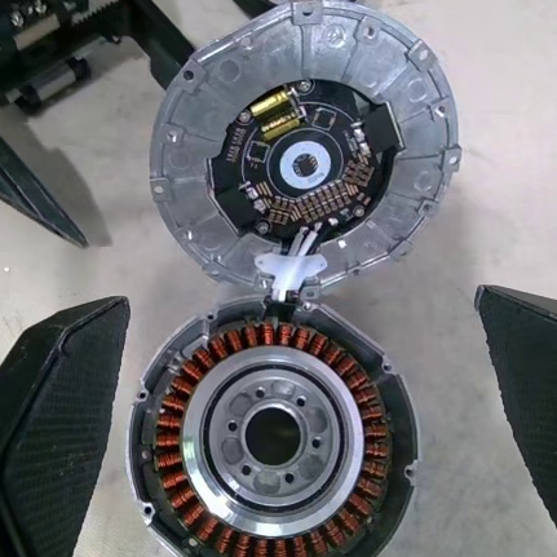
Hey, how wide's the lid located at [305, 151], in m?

0.087 m.

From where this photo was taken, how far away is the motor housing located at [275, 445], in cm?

15.4 cm.

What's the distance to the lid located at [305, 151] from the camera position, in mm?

148 mm.

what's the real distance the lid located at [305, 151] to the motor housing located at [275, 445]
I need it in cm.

8.8 cm.

